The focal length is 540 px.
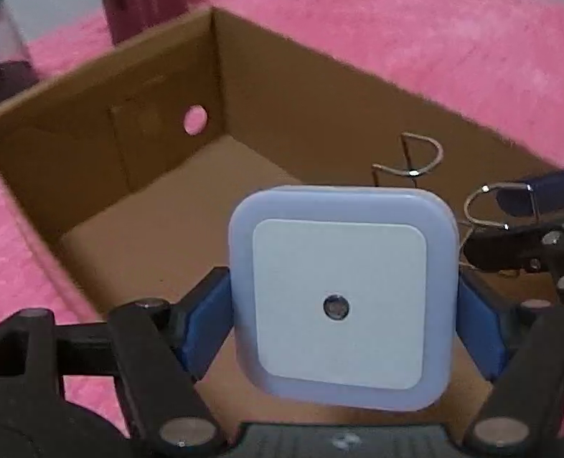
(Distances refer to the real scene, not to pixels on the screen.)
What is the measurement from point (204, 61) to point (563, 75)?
15.27 inches

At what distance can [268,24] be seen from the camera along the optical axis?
0.64 meters

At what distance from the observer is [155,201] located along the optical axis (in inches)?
17.19

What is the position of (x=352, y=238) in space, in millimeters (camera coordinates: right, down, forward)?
(17, 2, 130)

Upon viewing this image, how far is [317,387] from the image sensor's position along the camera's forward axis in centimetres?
13.9

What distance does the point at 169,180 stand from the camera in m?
0.45

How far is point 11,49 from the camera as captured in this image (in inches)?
19.36

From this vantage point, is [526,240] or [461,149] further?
[461,149]

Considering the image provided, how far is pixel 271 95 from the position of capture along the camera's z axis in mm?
410

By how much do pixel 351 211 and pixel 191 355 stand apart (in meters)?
0.05

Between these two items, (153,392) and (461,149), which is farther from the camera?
(461,149)

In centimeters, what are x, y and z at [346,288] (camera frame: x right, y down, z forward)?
(1.6, 1.5, 13.2)

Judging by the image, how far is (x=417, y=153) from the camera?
0.33 metres

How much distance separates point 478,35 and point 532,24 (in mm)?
87

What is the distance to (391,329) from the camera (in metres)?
0.13

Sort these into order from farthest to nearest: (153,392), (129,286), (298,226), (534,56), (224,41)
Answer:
(534,56) → (224,41) → (129,286) → (298,226) → (153,392)

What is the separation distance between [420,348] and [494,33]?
1.870 ft

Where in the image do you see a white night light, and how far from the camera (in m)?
(342, 304), 0.134 m
